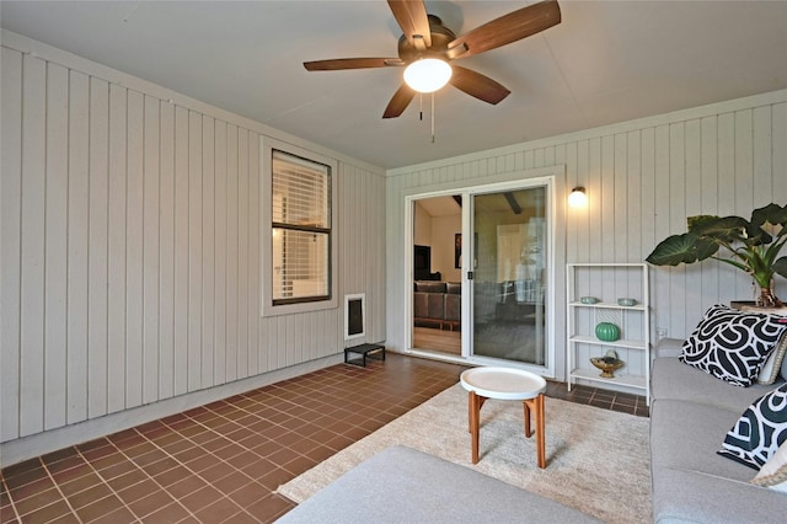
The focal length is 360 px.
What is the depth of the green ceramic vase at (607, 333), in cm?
339.6
